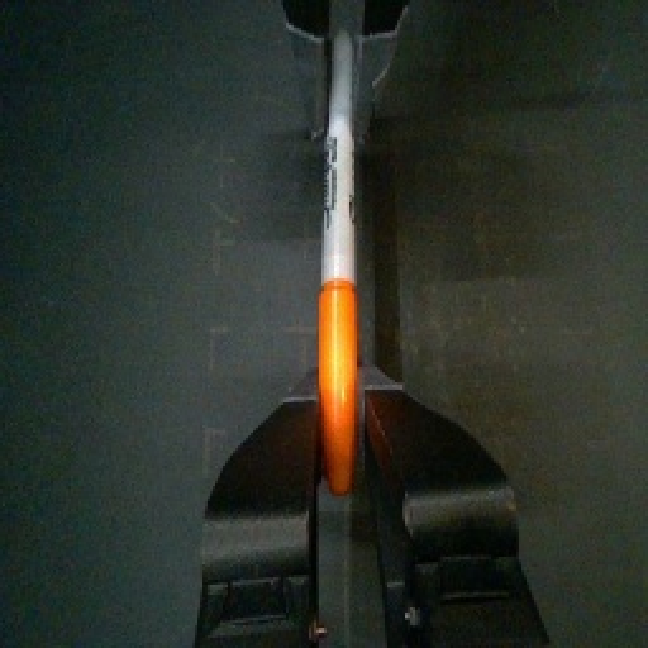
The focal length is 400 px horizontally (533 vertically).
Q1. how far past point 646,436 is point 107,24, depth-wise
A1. 65 mm.

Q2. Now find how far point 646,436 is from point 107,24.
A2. 308 mm.

